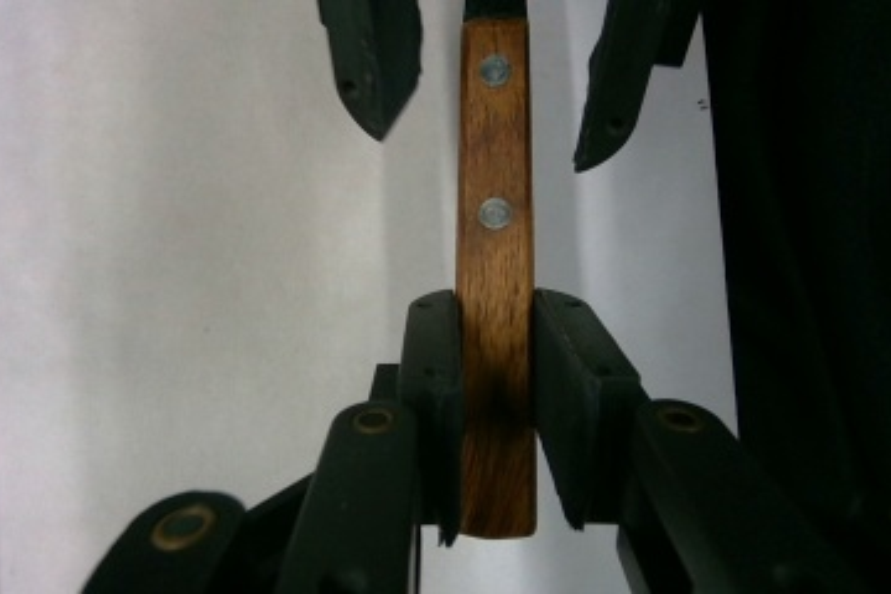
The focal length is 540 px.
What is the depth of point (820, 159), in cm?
17.3
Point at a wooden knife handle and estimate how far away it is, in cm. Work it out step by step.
Location: (496, 248)
Opposite edges: (456, 276), (533, 275)
Size in the image = √((533 − 456)² + (276 − 275)²) = 77 px
True size ≈ 1.2 cm
Depth = focal length × true size ÷ size in the image = 540 × 1.2 ÷ 77 = 8.4 cm
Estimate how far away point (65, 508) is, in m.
0.15
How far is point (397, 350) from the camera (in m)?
0.15
